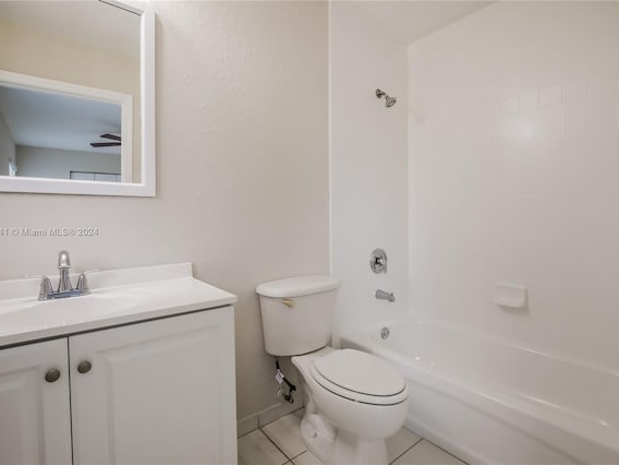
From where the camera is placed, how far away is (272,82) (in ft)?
5.32

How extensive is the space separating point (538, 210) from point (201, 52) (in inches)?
74.8

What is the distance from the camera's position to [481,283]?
6.45ft

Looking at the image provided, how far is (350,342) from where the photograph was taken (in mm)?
1810

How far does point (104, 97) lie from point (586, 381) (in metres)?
2.52

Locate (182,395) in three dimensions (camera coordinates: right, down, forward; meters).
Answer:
(-0.38, 0.48, 0.93)

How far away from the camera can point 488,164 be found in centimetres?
192

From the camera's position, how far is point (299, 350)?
155cm

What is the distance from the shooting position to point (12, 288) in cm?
101

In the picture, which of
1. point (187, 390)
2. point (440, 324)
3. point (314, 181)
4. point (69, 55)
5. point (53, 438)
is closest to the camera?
point (53, 438)

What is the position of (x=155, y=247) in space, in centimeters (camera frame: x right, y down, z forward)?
(-63, 6, 128)

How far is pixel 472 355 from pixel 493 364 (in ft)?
0.38

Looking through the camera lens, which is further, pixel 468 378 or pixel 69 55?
pixel 468 378

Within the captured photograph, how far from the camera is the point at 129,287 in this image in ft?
3.88

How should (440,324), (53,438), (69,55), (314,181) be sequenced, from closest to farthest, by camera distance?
1. (53,438)
2. (69,55)
3. (314,181)
4. (440,324)

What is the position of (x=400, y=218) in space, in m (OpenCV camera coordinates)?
(0.66, -0.10, 2.27)

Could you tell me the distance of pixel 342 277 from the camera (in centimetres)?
193

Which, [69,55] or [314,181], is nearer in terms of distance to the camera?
[69,55]

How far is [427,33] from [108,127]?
2.07m

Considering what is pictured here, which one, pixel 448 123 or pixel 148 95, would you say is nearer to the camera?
pixel 148 95

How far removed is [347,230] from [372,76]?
3.36 feet

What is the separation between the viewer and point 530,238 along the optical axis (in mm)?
1760

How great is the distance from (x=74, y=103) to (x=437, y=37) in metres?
2.15
